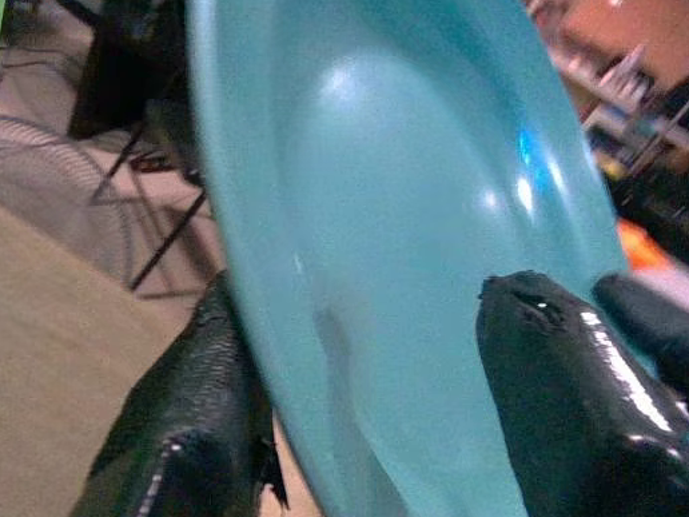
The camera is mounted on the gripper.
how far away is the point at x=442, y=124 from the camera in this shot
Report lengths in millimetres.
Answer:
~185 mm
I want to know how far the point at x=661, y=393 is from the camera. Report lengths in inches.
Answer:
~2.6 in
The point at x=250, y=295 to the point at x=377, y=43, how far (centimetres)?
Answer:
~11.3 cm
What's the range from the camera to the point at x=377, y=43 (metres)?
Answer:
~0.159 m
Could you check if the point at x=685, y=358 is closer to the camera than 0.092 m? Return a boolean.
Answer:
false
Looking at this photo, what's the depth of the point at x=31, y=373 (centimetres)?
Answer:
~25.7 cm
